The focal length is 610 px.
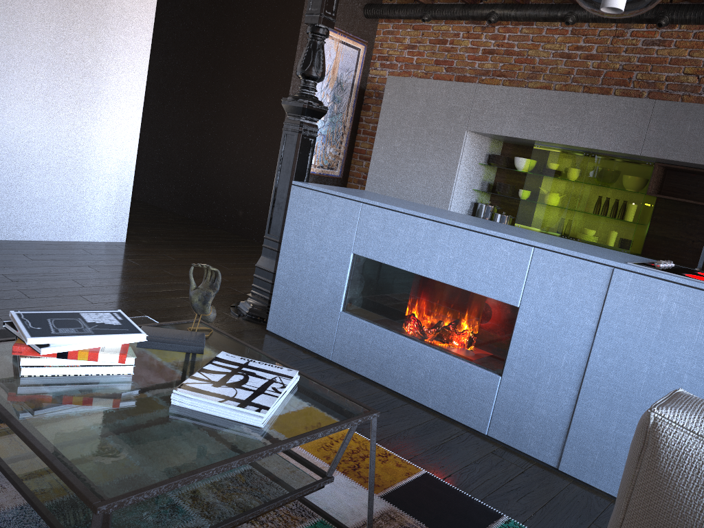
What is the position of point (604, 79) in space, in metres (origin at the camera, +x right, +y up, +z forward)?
(2.11, 1.57, 5.09)

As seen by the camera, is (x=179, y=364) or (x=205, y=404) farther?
(x=179, y=364)

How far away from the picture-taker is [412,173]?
17.9ft

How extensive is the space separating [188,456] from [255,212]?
16.8 feet

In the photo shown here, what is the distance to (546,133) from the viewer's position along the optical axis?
469 centimetres

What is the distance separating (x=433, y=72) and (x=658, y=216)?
2.58m

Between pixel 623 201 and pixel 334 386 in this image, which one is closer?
pixel 334 386

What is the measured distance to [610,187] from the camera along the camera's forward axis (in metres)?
4.72

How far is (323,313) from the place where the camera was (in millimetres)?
3084

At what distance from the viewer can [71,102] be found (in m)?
4.33

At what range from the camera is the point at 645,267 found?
2192mm

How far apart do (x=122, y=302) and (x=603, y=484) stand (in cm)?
254

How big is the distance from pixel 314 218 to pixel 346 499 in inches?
62.3

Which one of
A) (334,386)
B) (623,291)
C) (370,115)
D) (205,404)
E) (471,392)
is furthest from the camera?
(370,115)

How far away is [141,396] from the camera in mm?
1383

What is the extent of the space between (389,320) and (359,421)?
4.51ft

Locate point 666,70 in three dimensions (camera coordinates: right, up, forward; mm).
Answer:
(2475, 1554, 4797)

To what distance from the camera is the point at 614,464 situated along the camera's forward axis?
2210 mm

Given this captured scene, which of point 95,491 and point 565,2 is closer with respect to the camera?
point 95,491

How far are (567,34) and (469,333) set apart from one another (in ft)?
12.4

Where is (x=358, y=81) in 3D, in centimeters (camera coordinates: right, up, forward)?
(7, 198, 647)

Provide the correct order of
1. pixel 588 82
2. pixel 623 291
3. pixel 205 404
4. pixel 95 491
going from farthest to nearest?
1. pixel 588 82
2. pixel 623 291
3. pixel 205 404
4. pixel 95 491

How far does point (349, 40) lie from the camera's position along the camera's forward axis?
620 centimetres
